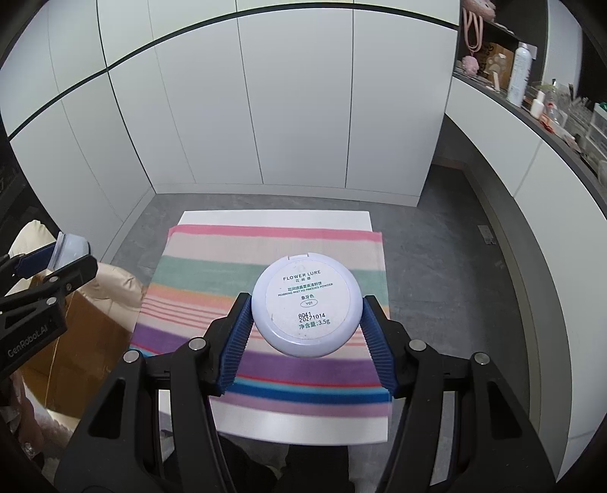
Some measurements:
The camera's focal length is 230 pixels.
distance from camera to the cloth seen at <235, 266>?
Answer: 51.8cm
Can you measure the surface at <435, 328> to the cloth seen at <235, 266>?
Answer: 82.3cm
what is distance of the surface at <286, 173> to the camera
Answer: 124.2cm
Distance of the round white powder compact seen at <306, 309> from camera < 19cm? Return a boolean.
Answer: true
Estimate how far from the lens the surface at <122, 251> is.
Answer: 115.1cm
